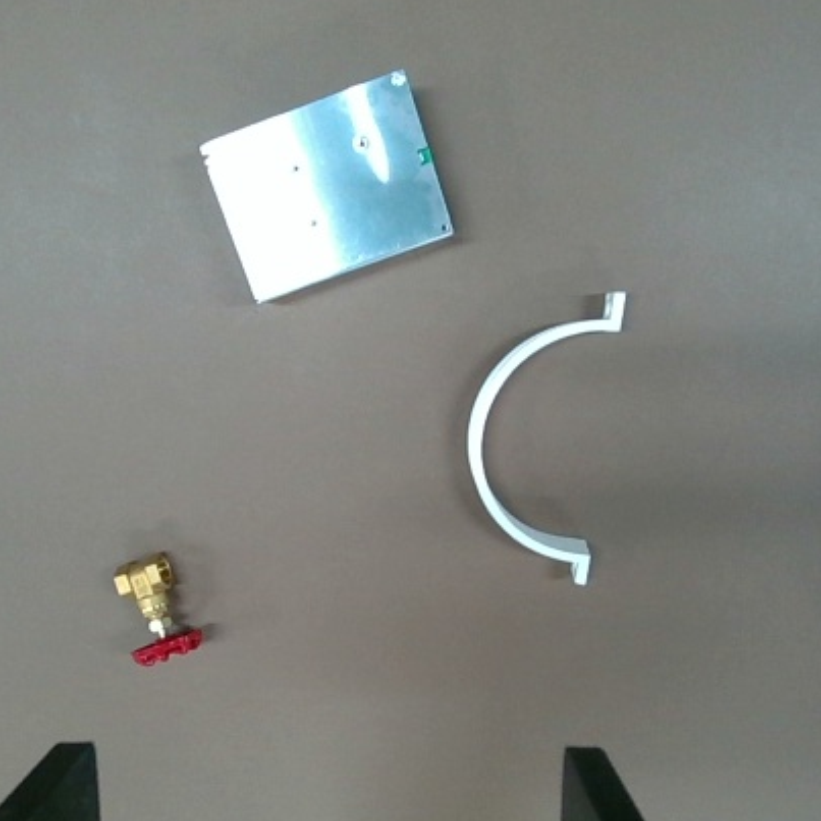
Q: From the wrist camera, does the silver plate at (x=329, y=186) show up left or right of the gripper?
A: Left
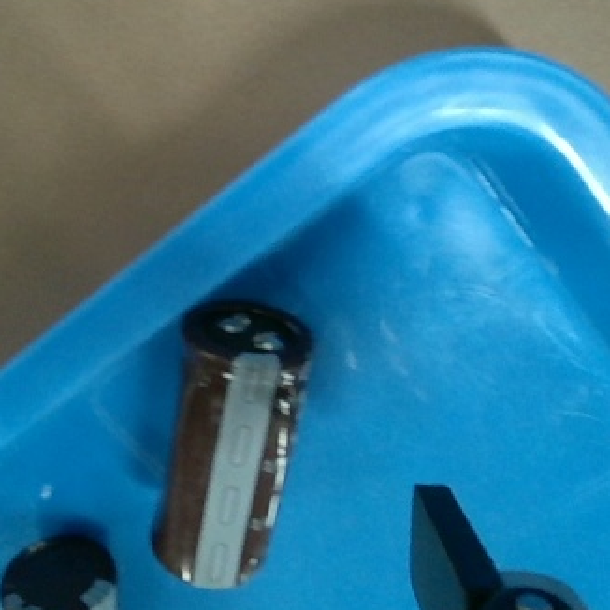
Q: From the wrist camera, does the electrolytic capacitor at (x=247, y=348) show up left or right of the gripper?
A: Right
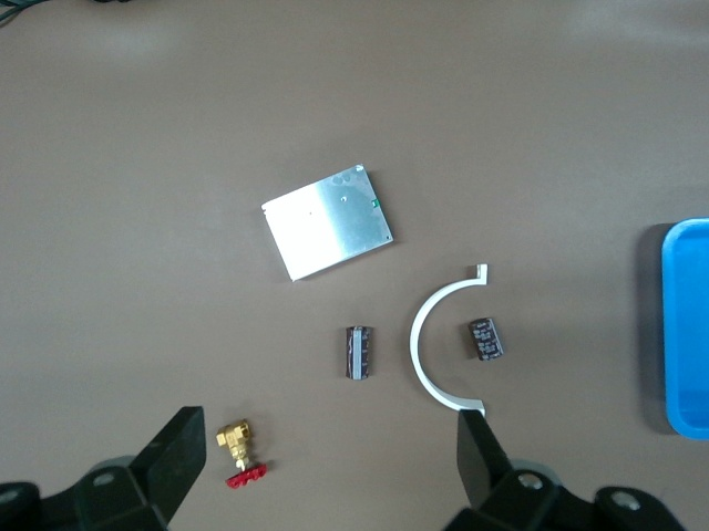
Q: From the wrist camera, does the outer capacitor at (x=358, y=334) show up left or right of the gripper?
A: Right
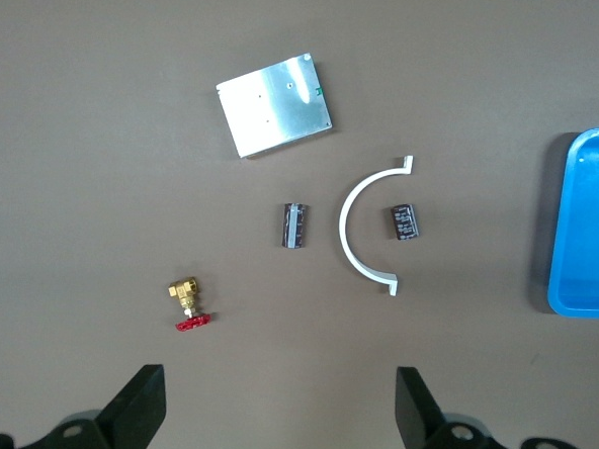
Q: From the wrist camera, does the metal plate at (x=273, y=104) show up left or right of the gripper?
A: Left
